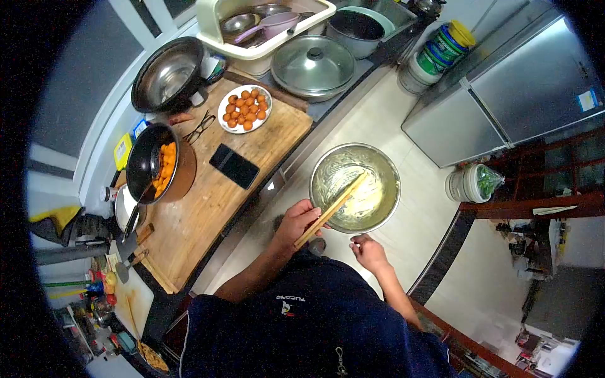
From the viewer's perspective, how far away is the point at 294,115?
569 mm

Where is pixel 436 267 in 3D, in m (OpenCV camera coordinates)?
(0.993, 0.660, 1.415)

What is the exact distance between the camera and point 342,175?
450mm

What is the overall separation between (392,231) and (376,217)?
1416 millimetres

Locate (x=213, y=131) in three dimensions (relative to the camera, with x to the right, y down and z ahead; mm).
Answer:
(-363, -201, 538)

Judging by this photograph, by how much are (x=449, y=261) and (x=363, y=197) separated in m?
1.568

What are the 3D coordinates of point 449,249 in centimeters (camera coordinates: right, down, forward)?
(113.5, 50.7, 142.8)

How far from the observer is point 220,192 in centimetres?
52.4

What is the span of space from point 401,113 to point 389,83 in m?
0.326

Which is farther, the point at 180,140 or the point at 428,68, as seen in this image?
the point at 428,68

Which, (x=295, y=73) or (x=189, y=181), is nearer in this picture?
(x=189, y=181)

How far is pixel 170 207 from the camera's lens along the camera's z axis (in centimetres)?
50.7

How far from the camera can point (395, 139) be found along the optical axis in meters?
1.586

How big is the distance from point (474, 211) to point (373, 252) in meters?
1.632

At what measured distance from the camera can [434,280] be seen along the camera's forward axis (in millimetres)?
1397

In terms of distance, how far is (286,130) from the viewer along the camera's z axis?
56.1cm

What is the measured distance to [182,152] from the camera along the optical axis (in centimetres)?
50.2

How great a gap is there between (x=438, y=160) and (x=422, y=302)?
128.7cm

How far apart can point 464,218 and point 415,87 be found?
4.219ft

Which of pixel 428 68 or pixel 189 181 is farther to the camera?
pixel 428 68

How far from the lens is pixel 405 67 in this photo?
4.551ft
